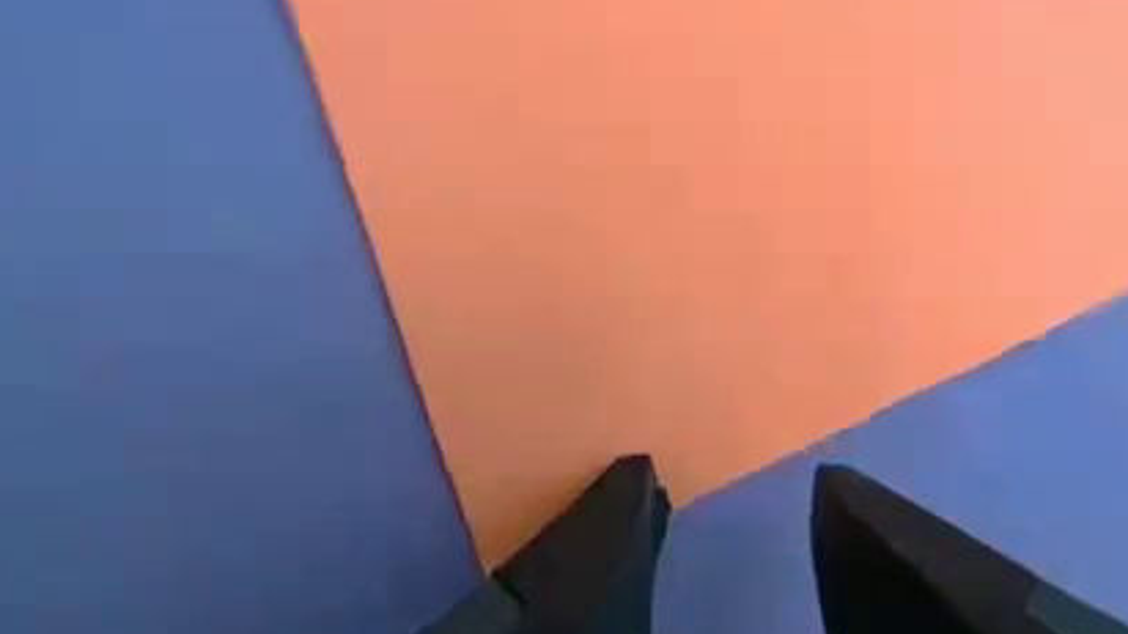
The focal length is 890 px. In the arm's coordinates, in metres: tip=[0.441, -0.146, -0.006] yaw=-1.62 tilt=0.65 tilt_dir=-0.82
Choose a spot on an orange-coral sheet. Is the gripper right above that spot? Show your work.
Orange-coral sheet: at (816, 160)
Spot straight below the gripper: (712, 512)
Gap right in the image ≈ 0.011 m
Gap up in the image ≈ 0.047 m
Image right, in the arm's axes = (cos(yaw), sin(yaw)) = (cos(-1.62), sin(-1.62)) = (-0.049, -0.999)
Image up, in the arm's axes = (-sin(yaw), cos(yaw)) = (0.999, -0.049)
Move = gap right × image right + gap up × image up = 0.011 × (-0.049, -0.999) + 0.047 × (0.999, -0.049) = (0.046, -0.013) m
Target = tip + move = (0.441, -0.146) + (0.046, -0.013) = (0.487, -0.159) m
Distance to move = √(0.046² + (-0.013)²) = 0.048 m
Lined up (within 0.02 m)? 0.048 ≥ 0.02, so no
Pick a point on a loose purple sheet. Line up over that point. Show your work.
Loose purple sheet: at (75, 270)
Spot straight below the gripper: (712, 512)
Gap right in the image ≈ -0.072 m
Gap up in the image ≈ 0.026 m
Image right, in the arm's axes = (cos(yaw), sin(yaw)) = (cos(-1.62), sin(-1.62)) = (-0.049, -0.999)
Image up, in the arm's axes = (-sin(yaw), cos(yaw)) = (0.999, -0.049)
Move = gap right × image right + gap up × image up = -0.072 × (-0.049, -0.999) + 0.026 × (0.999, -0.049) = (0.030, 0.071) m
Target = tip + move = (0.441, -0.146) + (0.030, 0.071) = (0.471, -0.075) m
Distance to move = √(0.030² + 0.071²) = 0.077 m
Lined up before moving (within 0.02 m)? 0.077 ≥ 0.02, so no
